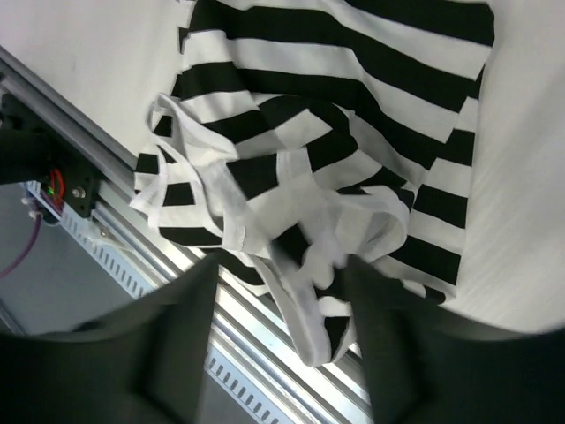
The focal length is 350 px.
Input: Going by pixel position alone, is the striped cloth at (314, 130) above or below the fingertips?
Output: above
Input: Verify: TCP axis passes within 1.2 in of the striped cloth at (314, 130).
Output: yes
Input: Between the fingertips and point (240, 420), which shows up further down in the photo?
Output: point (240, 420)
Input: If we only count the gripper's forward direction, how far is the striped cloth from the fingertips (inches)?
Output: 3.8
